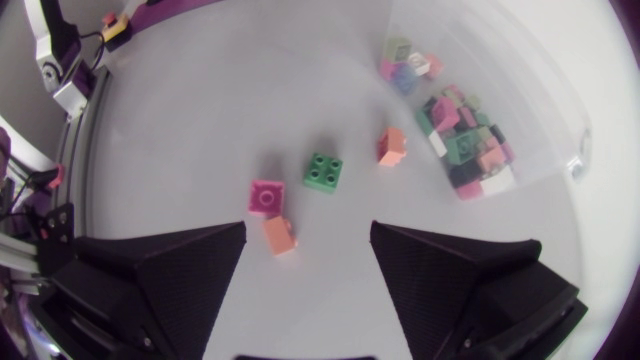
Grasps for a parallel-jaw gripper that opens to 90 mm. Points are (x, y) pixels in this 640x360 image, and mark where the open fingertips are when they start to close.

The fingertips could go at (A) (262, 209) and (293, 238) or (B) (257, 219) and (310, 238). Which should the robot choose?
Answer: B

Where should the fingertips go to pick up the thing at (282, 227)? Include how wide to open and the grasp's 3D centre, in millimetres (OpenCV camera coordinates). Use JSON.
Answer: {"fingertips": [[259, 244], [303, 230]], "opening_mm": 44, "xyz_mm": [-28, 66, 209]}

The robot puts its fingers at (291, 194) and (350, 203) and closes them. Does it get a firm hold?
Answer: No

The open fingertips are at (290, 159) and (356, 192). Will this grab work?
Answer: Yes

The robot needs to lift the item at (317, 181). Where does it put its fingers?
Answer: [[298, 168], [346, 183]]

